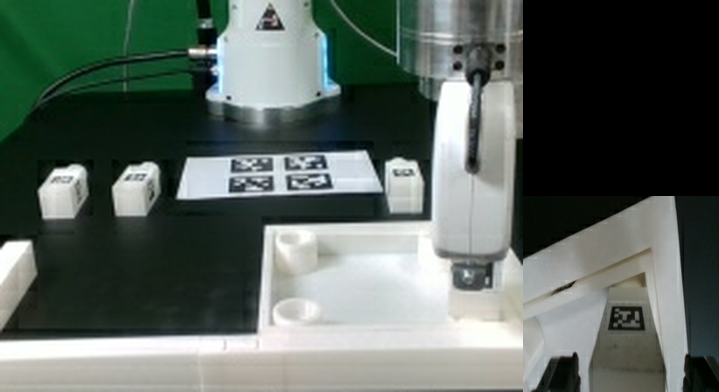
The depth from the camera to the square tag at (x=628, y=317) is 8.3cm.
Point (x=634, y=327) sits 7.5cm from the camera.
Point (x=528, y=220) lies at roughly 13.7cm from the camera.
